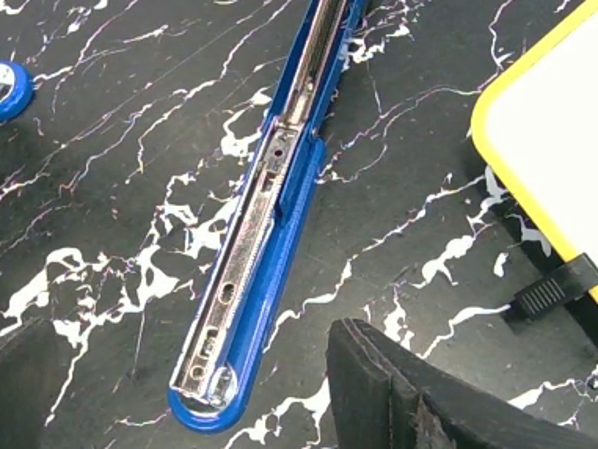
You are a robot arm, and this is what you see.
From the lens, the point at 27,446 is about 121 mm away.
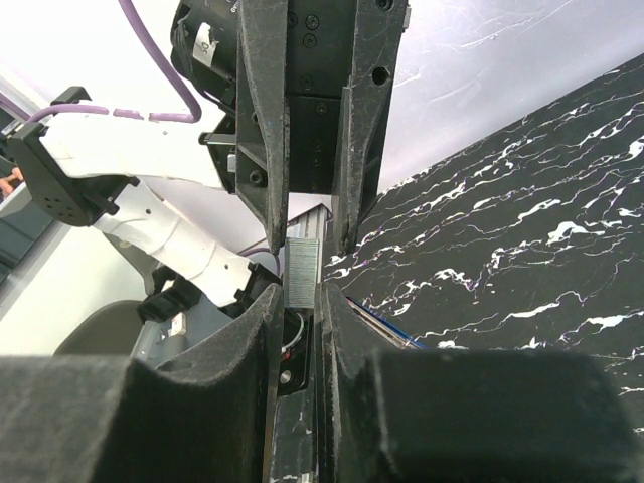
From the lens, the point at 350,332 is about 92 mm away.
